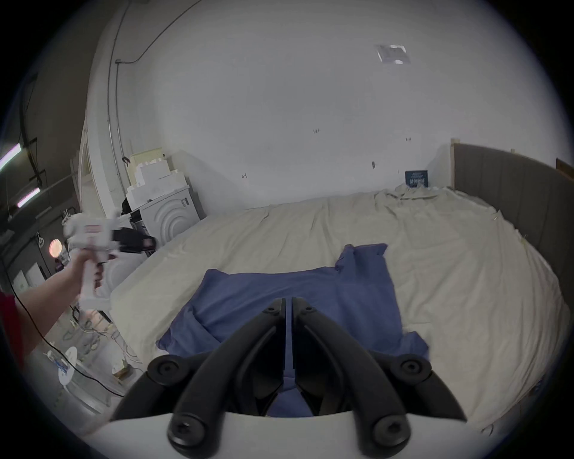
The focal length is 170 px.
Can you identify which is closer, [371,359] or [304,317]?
[371,359]

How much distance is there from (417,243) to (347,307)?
0.327 metres

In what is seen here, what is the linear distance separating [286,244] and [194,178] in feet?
4.579

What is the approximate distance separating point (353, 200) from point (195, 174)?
146.0cm

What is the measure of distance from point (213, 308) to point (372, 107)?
1302 mm

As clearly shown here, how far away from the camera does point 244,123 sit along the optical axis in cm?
111.0

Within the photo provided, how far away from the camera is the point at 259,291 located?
0.440 m

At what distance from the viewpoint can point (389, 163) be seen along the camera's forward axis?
934mm

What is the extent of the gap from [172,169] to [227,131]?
900 mm

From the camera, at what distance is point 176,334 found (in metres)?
0.332

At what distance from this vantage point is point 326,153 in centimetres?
104.5

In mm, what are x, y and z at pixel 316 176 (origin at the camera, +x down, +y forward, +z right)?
(-372, 1141, 209)

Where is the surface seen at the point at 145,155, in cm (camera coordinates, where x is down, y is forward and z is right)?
(-69.7, 112.4, -132.5)

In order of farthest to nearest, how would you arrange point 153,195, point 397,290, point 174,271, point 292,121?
point 153,195 > point 292,121 > point 174,271 > point 397,290

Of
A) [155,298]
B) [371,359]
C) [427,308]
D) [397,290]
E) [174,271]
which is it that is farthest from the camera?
[174,271]

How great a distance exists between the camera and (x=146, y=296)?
52.3 centimetres

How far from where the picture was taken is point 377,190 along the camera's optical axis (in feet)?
3.406

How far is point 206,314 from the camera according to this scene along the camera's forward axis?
394mm

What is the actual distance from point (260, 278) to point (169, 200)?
1.256 m

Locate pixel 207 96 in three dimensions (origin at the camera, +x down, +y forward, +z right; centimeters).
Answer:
(-114.9, 106.5, -68.8)

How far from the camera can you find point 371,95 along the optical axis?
76.6cm

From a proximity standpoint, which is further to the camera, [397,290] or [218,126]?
[218,126]

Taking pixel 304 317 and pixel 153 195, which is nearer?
pixel 304 317
